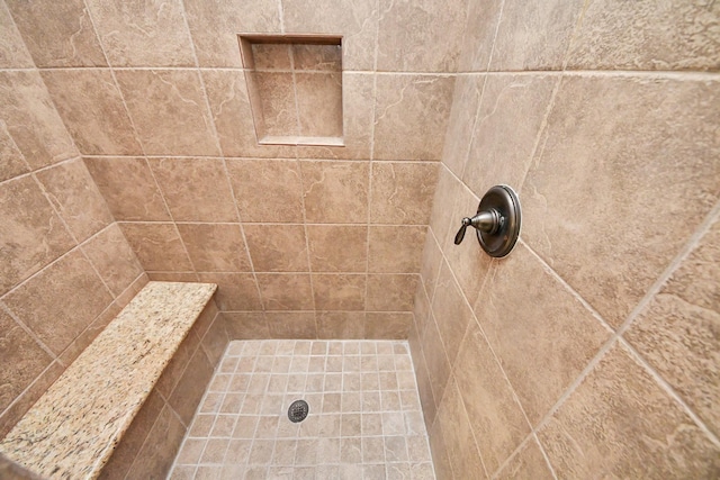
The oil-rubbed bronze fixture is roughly 0.159 m across.
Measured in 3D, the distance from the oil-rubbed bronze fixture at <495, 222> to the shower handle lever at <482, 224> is 0.030 m.
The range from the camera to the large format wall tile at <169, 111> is 1.080 m.
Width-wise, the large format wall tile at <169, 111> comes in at 0.290 m.
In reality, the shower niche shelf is 0.371 m wide.
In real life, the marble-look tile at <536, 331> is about 0.302 m long.
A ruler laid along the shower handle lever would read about 0.121 m.
